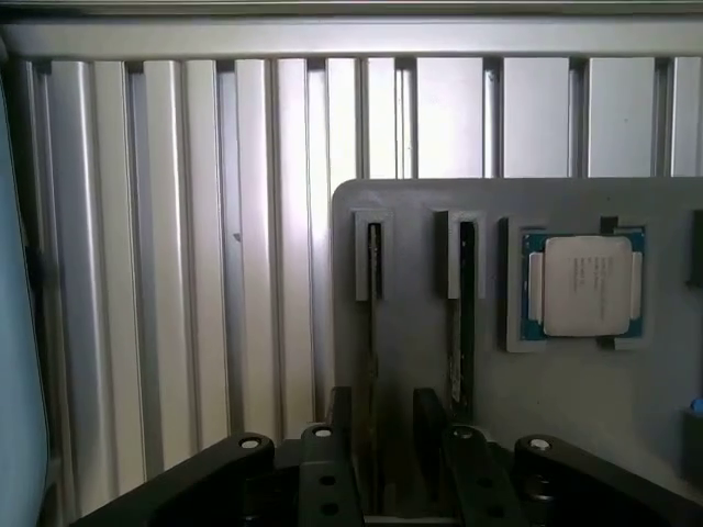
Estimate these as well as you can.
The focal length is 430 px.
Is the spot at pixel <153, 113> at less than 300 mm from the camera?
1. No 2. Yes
2
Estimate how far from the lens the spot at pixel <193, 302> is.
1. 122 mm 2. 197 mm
2
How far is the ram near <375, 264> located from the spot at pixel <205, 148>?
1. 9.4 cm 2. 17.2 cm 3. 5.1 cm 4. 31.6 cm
1
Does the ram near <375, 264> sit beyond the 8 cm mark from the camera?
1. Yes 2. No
1
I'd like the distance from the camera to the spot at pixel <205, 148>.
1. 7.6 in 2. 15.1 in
1
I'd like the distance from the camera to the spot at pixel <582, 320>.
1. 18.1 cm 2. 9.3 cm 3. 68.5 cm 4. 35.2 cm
1
